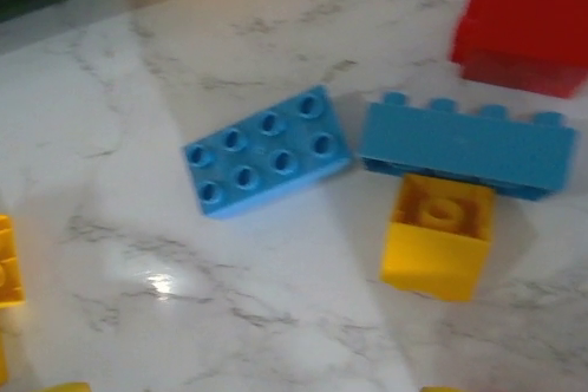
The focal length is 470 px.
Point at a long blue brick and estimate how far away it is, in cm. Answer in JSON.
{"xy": [518, 158], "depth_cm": 14.1}
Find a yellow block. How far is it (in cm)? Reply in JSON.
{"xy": [439, 226], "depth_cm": 15.7}
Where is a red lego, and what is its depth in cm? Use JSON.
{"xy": [537, 23], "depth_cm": 14.1}
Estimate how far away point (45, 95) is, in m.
0.244
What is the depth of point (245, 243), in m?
0.203
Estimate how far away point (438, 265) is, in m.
0.155
